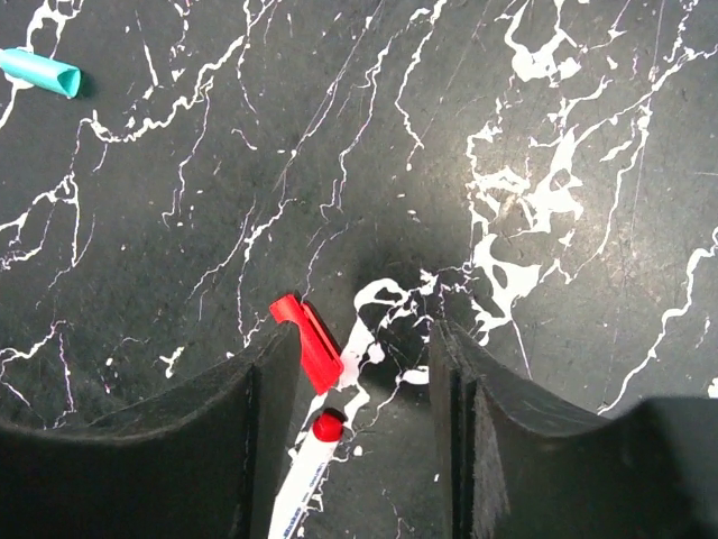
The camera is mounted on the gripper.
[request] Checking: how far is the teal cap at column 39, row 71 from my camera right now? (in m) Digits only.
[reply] 0.211
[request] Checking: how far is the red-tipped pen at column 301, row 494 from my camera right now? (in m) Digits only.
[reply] 0.204
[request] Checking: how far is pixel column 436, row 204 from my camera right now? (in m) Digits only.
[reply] 0.190
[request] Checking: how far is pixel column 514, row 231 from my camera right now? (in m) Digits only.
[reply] 0.185
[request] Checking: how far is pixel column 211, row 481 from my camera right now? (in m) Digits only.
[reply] 0.076
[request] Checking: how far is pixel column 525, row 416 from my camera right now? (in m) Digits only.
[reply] 0.073
